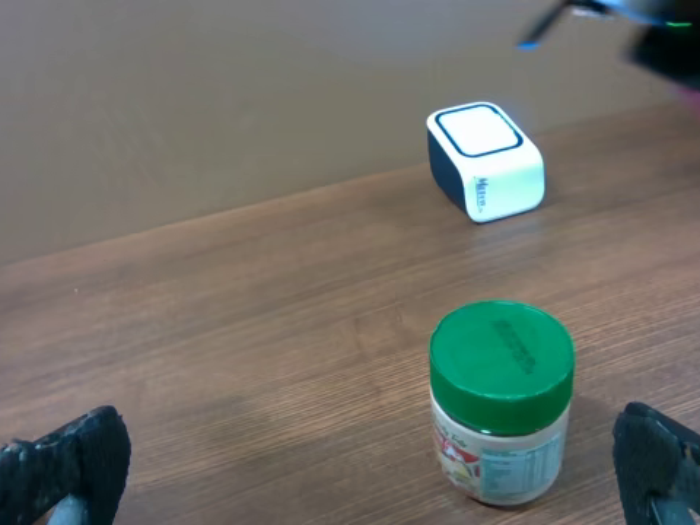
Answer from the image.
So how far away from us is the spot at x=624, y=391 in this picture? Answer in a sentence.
The depth is 27.5 centimeters.
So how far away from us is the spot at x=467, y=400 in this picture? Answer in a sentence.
The depth is 19.7 centimeters.
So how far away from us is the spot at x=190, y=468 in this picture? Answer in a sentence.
The depth is 28.5 centimeters.
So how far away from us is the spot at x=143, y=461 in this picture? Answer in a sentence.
The depth is 29.7 centimeters.
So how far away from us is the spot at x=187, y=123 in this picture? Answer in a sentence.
The depth is 54.6 centimeters.
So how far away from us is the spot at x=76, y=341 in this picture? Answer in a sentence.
The depth is 41.8 centimeters.
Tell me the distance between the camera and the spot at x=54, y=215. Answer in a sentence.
That's 56.1 centimeters.
